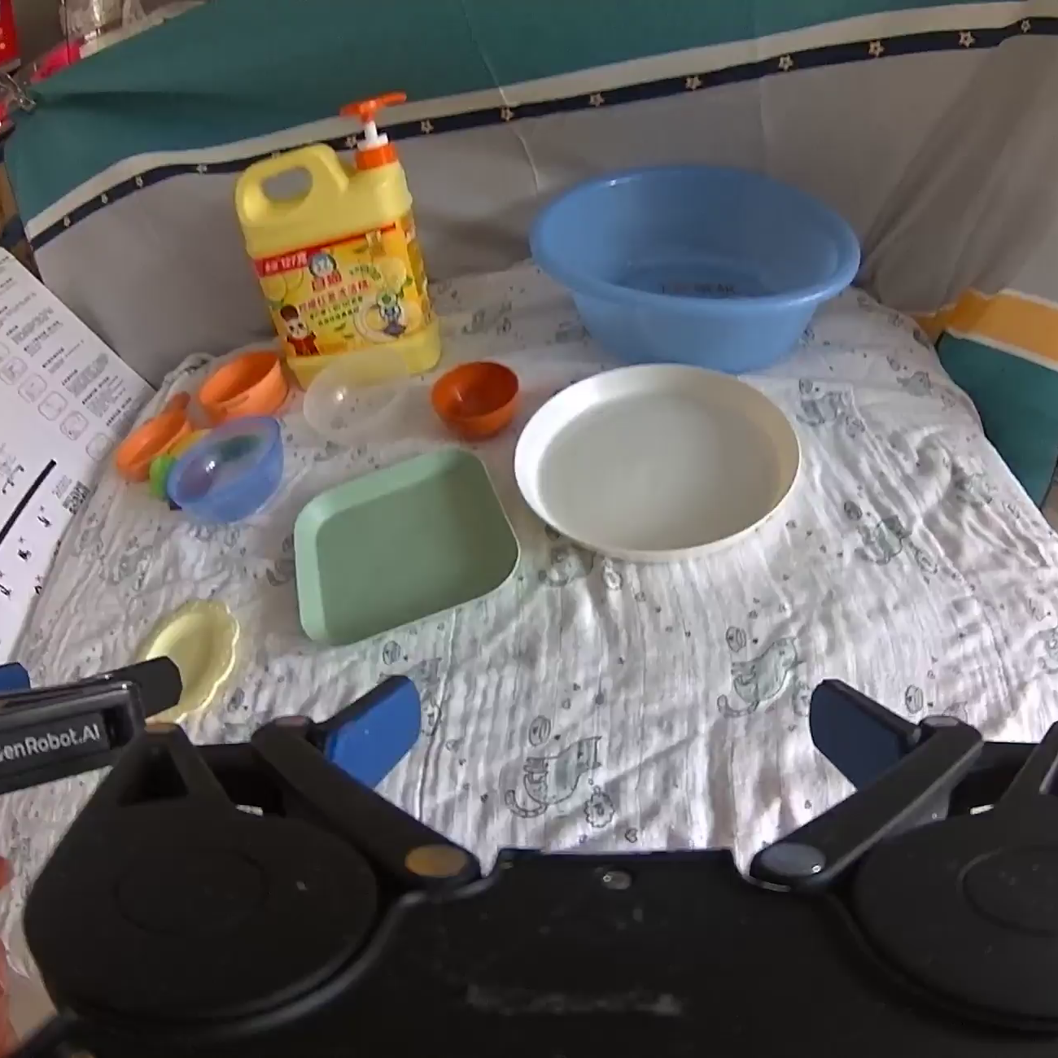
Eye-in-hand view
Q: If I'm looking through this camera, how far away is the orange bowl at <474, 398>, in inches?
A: 17.9 inches
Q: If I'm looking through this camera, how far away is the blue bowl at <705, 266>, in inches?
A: 22.7 inches
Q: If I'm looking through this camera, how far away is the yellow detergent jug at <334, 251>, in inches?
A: 16.3 inches
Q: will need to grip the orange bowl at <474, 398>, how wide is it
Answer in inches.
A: 2.6 inches
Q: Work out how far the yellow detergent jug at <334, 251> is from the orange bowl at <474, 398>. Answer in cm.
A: 17.5 centimetres
